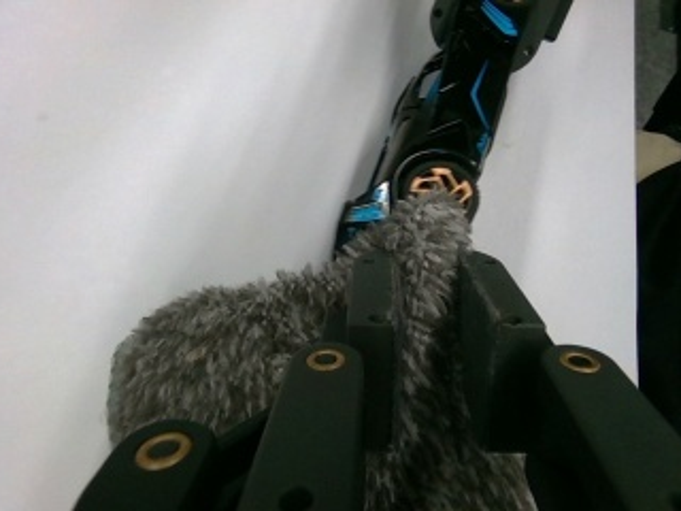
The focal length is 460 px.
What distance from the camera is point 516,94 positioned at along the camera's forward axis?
0.727 feet

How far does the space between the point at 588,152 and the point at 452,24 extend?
0.316ft

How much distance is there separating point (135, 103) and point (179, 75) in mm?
24

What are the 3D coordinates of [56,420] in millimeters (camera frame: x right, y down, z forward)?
(-97, 57, 167)

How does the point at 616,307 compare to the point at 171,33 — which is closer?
the point at 616,307

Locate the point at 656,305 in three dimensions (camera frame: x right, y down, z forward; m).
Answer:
(0.184, 0.029, 0.252)

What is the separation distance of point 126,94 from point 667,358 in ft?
1.001

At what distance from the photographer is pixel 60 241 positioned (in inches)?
7.45

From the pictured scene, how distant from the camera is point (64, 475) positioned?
0.161 metres

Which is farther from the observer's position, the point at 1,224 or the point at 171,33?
the point at 171,33

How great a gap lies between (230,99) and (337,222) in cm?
7.8

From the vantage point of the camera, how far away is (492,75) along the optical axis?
6.36 inches

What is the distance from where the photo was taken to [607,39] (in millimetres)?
237

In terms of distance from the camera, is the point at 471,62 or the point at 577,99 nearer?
the point at 471,62

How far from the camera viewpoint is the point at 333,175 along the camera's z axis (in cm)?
20.3

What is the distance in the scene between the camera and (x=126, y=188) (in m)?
0.198

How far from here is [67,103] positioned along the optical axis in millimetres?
211
